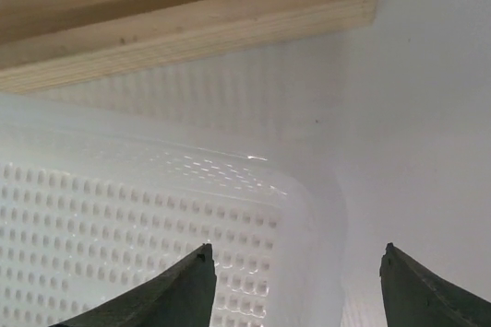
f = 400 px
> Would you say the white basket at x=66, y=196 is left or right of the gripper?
Left.
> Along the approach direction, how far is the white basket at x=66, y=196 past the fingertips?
Roughly 11.5 centimeters.
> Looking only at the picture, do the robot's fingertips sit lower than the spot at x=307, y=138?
Yes.
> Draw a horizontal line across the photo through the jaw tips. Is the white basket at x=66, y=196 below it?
No.
